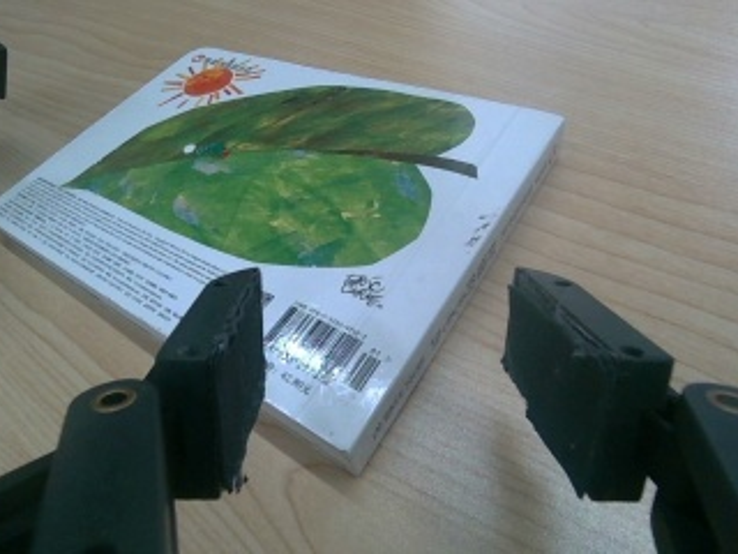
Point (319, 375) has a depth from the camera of one hundred twenty millimetres.
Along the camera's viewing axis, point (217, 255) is one hundred fifty-one millimetres out.
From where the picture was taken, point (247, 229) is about one hundred fifty-six millimetres away.
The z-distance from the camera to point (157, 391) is sixty-four millimetres.
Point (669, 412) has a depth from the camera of sixty-nine millimetres.
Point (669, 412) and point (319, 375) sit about seventy-three millimetres from each other.
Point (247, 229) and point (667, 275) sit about one hundred twenty-three millimetres from each other.
